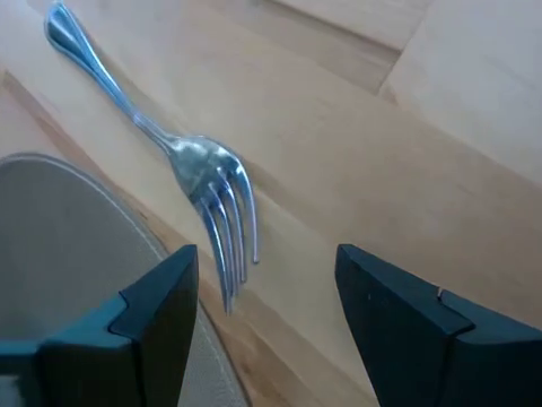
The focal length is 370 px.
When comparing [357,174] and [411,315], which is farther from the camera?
[357,174]

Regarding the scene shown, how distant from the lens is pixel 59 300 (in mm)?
203

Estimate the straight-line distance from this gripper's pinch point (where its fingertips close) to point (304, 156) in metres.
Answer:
0.035

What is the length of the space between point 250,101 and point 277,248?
51 millimetres

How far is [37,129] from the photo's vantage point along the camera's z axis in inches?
8.10

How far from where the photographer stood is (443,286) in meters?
0.101

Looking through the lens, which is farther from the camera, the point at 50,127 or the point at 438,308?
the point at 50,127

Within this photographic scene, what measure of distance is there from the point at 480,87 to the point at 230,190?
0.080 metres

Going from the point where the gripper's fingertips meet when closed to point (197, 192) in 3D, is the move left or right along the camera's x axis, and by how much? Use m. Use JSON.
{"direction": "left", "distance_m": 0.030}

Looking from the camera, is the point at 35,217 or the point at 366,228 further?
the point at 35,217

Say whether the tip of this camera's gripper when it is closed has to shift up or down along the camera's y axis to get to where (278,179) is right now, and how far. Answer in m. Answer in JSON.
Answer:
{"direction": "up", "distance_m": 0.026}

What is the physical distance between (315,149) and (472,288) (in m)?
0.057

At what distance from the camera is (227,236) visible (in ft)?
0.447

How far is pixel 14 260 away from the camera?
0.759 ft

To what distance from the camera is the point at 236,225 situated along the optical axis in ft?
0.438

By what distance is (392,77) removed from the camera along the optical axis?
10.3 cm

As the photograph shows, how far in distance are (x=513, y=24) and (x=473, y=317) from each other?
68 mm

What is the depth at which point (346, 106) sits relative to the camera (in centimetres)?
11.0

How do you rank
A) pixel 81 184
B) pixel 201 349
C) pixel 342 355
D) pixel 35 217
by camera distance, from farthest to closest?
pixel 35 217 → pixel 81 184 → pixel 201 349 → pixel 342 355

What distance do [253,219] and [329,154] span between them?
0.035 metres

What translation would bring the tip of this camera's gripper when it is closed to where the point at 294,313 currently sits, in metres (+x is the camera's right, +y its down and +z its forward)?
(0.006, 0.019, 0.014)

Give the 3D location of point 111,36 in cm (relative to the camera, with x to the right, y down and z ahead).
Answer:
(-7.5, -7.8, 16.4)

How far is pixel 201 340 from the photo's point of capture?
0.143 m

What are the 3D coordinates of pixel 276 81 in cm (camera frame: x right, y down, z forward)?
(0.1, -4.0, 12.2)

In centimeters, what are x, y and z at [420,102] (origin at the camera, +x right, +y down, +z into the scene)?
(3.9, -2.7, 10.0)

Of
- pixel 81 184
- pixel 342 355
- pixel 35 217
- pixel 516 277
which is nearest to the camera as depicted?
pixel 516 277
